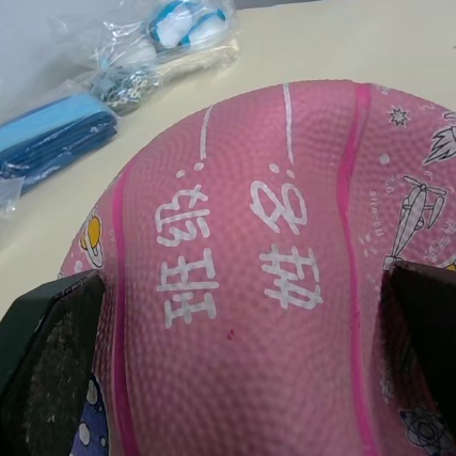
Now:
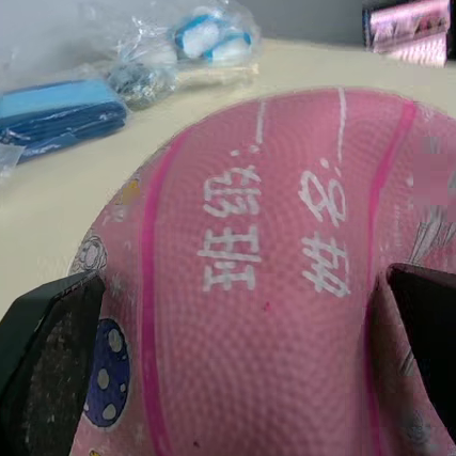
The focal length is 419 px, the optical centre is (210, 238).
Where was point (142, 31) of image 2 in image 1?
[116, 33]
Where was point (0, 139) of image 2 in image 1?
[1, 173]
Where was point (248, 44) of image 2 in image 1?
[223, 20]
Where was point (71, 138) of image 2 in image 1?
[68, 156]
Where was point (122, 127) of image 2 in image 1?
[115, 134]
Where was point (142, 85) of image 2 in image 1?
[126, 88]
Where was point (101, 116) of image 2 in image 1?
[92, 129]
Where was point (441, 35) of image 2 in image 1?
out of view
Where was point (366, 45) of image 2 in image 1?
out of view
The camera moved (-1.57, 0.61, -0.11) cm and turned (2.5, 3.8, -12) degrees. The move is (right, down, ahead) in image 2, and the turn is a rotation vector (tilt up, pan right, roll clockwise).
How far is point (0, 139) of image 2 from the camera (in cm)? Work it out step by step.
In image 1: (1, 173)
Lens distortion: small
Without the rotation = (1, 173) rotated by (-2.5, -3.8, 12) degrees = (-16, 144)
Shift in x = -16 − 0 = -16 px
Pixels from centre = -16 − 210 = -226 px
Depth = (focal length × move right − pixels from centre × move ahead) ÷ shift = (419 × (-1.57) − (-226) × (-0.11)) ÷ (-16) = (-657.83 − 24.86) ÷ (-16) = -682.69 ÷ (-16) = 42.7 cm
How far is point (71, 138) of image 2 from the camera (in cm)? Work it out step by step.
In image 1: (68, 156)
Lens distortion: small
Without the rotation = (68, 156) rotated by (-2.5, -3.8, 12) degrees = (57, 142)
Shift in x = 57 − 71 = -14 px
Pixels from centre = 57 − 210 = -153 px
Depth = (focal length × move right − pixels from centre × move ahead) ÷ shift = (419 × (-1.57) − (-153) × (-0.11)) ÷ (-14) = (-657.83 − 16.83) ÷ (-14) = -674.66 ÷ (-14) = 48.2 cm
